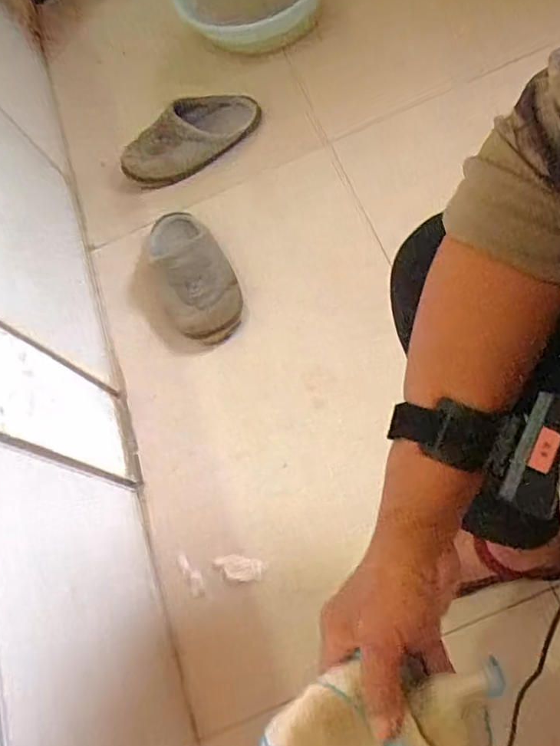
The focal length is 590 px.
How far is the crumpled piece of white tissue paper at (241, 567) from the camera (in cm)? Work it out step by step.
Edge pixels: (212, 564), (263, 573)
Physical size across the view ≈ 6.9 cm
Size in pixels = √((263 - 212)² + (573 - 564)²) = 52 px
Depth = focal length · physical size / size in pixels = 590 · 6.9 / 52 = 78.3 cm
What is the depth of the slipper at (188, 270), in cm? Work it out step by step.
Edge pixels: (161, 216), (223, 341)
Physical size across the view ≈ 22.4 cm
Size in pixels = √((223 - 161)² + (341 - 216)²) = 140 px
Depth = focal length · physical size / size in pixels = 590 · 22.4 / 140 = 94.4 cm
